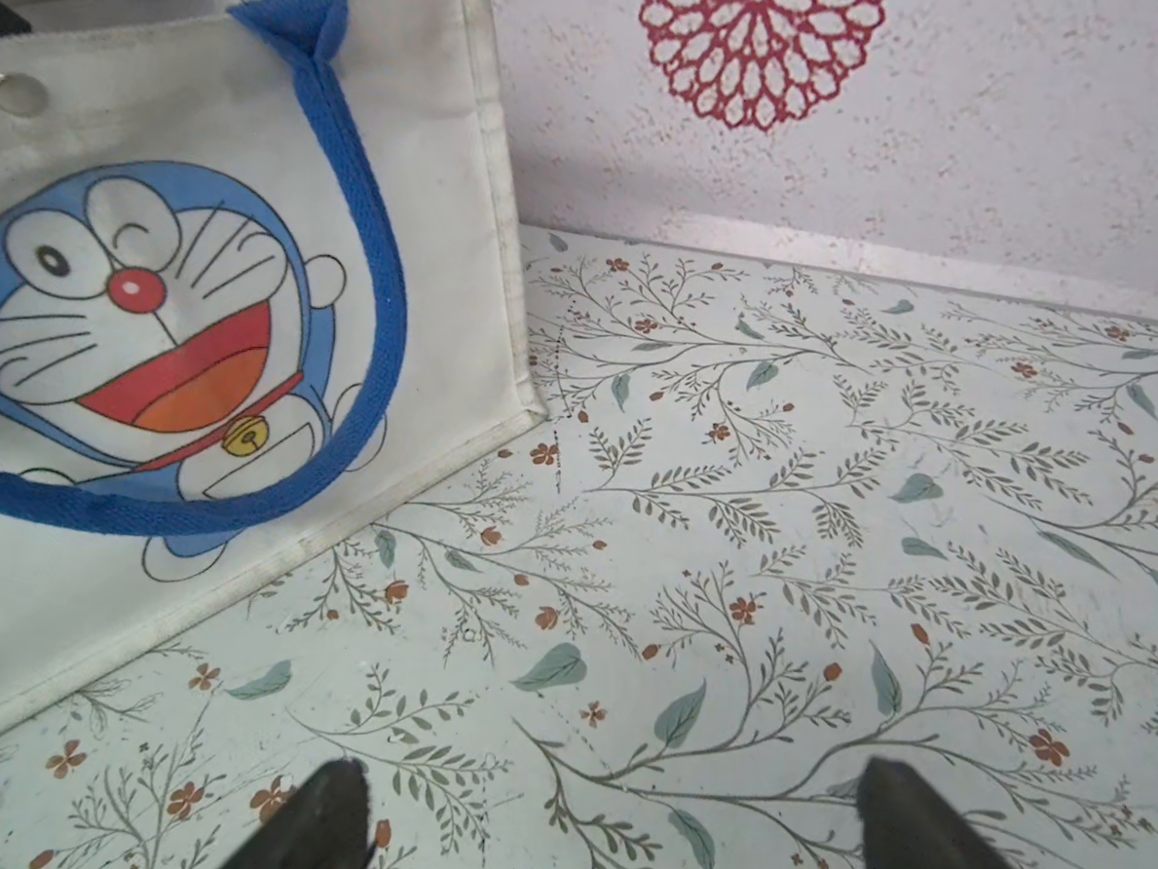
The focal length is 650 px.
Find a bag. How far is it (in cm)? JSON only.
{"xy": [139, 253], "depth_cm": 22.5}
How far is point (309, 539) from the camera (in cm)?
35.1
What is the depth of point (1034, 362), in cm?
45.7
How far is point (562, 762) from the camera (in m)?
0.279
